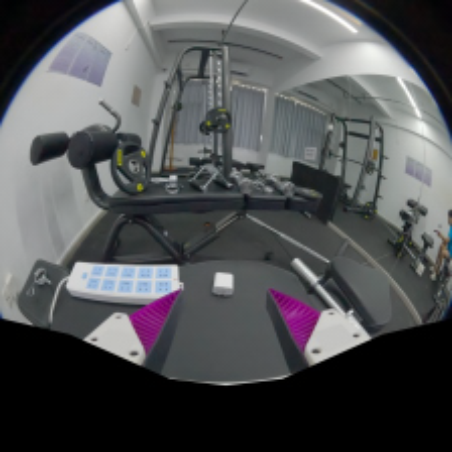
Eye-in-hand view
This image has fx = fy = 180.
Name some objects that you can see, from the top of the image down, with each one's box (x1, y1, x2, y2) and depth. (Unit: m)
- grey curtain: [174, 81, 210, 145]; 3.446 m
- grey curtain: [232, 87, 264, 151]; 3.651 m
- grey curtain: [270, 97, 329, 163]; 4.119 m
- black weight bench: [30, 129, 319, 264]; 0.698 m
- black weight plate: [111, 141, 147, 196]; 0.664 m
- white power strip: [67, 262, 182, 305]; 0.308 m
- small white box: [212, 272, 234, 297]; 0.376 m

